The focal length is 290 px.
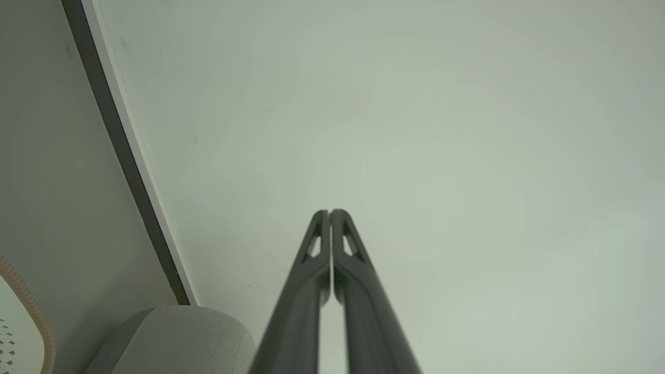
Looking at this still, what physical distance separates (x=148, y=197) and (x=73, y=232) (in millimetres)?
187

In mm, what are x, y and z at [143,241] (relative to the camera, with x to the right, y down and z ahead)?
(-518, 150, 761)

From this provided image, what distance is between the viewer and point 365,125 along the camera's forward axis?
0.634m

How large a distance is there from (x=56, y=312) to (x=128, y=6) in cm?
59.5

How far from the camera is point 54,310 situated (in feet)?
1.625

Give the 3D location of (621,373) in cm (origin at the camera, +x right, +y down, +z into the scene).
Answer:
(118.6, 76.3, 111.2)

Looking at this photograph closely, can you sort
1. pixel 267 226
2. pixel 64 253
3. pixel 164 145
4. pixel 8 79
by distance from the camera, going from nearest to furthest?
pixel 8 79 < pixel 64 253 < pixel 164 145 < pixel 267 226

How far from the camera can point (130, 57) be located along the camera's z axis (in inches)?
22.19

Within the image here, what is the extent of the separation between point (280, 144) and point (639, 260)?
3.507 ft

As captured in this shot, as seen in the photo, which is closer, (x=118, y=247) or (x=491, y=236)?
(x=118, y=247)

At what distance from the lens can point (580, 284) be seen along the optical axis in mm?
864

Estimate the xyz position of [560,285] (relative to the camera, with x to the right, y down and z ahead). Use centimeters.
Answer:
(69.7, 30.3, 86.8)

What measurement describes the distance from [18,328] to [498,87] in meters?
0.875

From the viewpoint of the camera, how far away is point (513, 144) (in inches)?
25.67

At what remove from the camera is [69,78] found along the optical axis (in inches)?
21.04

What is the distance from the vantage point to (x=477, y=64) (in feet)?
1.878

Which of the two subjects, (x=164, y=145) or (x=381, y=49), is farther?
(x=164, y=145)

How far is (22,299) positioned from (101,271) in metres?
0.336

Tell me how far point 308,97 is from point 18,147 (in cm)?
51.1

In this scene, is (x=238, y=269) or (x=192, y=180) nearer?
(x=192, y=180)

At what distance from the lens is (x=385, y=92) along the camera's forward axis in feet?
1.970

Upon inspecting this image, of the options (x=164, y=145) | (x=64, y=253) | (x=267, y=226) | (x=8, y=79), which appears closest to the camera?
(x=8, y=79)

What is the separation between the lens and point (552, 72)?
0.578m
